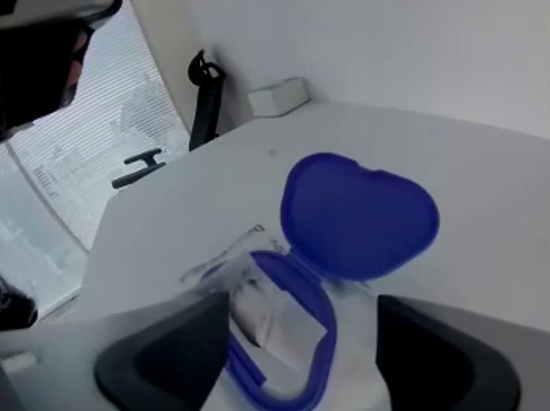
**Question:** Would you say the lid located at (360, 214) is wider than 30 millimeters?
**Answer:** Yes

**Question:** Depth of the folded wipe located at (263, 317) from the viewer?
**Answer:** About 124 millimeters

